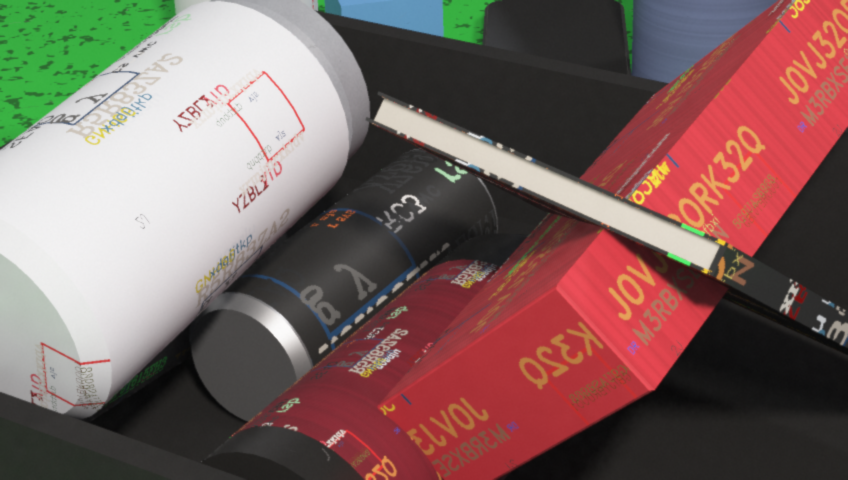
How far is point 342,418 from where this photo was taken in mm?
542

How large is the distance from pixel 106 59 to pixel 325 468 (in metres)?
0.478

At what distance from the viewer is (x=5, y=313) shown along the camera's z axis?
0.548 meters

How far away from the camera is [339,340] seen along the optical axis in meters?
0.642

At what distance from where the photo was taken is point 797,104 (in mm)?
564

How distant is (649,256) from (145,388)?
0.246m

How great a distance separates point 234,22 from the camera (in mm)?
610

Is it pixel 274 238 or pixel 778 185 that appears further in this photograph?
pixel 274 238

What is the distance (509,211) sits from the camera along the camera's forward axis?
30.83 inches

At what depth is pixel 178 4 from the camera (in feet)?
2.805

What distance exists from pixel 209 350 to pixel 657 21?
312 millimetres

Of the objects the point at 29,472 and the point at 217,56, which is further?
the point at 217,56

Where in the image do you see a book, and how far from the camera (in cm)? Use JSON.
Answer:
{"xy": [622, 222], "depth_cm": 49.4}

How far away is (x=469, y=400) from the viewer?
523 millimetres

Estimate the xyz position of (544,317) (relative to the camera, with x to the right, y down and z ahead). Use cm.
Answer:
(3.1, 2.0, 48.8)

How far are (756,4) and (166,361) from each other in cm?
34.0

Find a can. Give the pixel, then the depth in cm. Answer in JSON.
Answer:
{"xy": [334, 278], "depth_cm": 65.0}

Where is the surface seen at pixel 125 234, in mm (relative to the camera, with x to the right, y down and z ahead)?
(-87, -2, 547)
